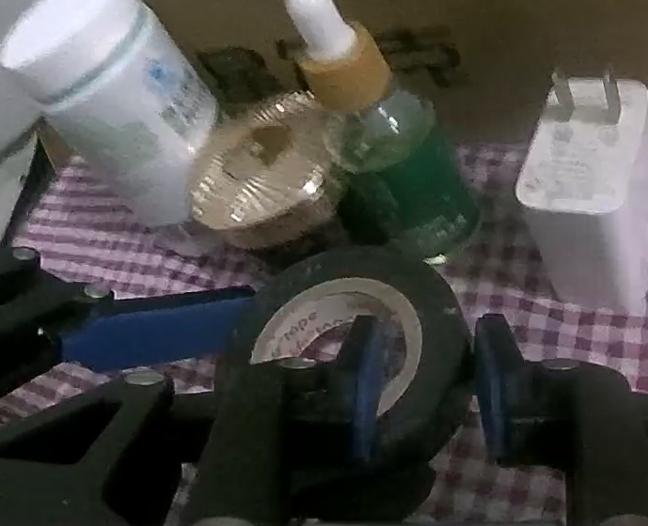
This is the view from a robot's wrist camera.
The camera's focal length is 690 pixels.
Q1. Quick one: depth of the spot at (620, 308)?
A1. I'd estimate 17.9cm.

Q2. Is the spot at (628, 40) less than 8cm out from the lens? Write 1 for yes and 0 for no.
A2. 0

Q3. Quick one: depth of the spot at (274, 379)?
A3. Around 9.9cm.

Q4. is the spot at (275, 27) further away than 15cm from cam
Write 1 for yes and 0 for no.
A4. 1

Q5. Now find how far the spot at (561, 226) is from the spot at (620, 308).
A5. Around 3.7cm.

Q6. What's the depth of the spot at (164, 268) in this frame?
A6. The camera is 27.7cm from the spot at (164, 268).

